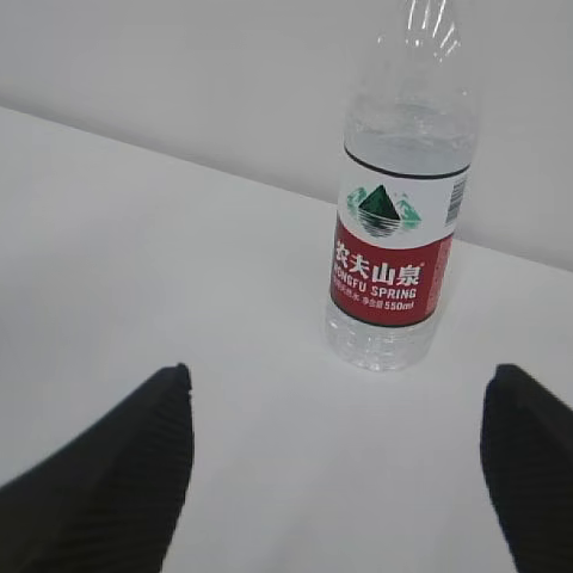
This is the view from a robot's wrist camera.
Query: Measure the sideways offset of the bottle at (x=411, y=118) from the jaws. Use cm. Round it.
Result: right 4 centimeters
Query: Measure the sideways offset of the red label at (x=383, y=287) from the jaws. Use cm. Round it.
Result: right 3 centimeters
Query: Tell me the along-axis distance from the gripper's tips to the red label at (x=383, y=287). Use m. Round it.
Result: 0.17 meters
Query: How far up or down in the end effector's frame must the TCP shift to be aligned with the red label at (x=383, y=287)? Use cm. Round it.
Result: down 6 centimeters
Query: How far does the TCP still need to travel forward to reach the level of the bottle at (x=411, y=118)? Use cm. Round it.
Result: 17 centimeters
